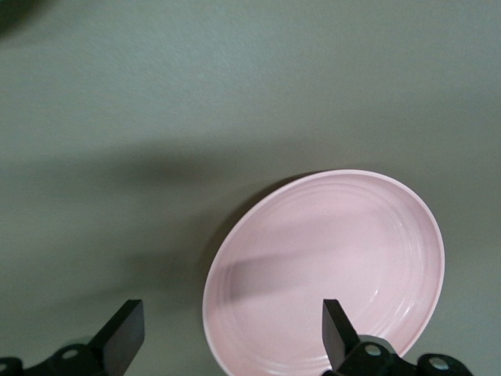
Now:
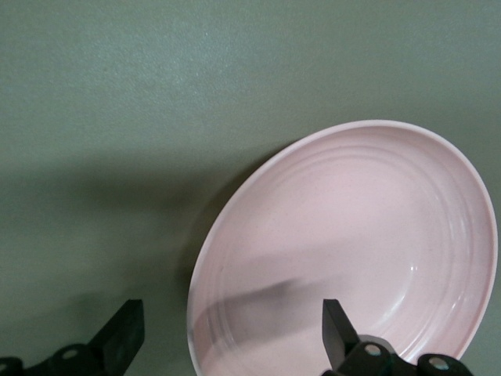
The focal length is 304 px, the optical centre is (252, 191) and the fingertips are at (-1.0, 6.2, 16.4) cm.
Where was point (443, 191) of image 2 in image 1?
[406, 221]
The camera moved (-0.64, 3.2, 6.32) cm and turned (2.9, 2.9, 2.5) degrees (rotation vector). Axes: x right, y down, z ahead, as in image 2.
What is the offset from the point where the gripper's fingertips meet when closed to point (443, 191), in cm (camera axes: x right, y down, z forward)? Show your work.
In image 1: (406, 221)
Lens distortion: small
Corrected for the turn = (406, 221) rotated by (-2.9, -2.9, -2.5) degrees = (389, 229)
Disparity in x = 389 - 443 = -54 px
Pixels from centre = 389 - 252 = 137 px
Depth = (focal length · move right - pixels from centre · move ahead) / disparity = (304 · (-0.64) - 137 · 6.32) / (-54) = (-194.56 - 865.84) / (-54) = -1060.4 / (-54) = 19.6 cm
Right of the camera = (x - centre x) · depth / focal length = (443 - 252) · 19.6 / 304 = 12.3 cm
Down from the camera = (y - centre y) · depth / focal length = (191 - 191) · 19.6 / 304 = 0.0 cm
From the fingertips = (right, down, depth) - fingertips = (12.3, 0.0, 19.6) - (-1.0, 6.2, 16.4) = (13.3, -6.2, 3.2) cm
Would closing now pinch that exact spot? no
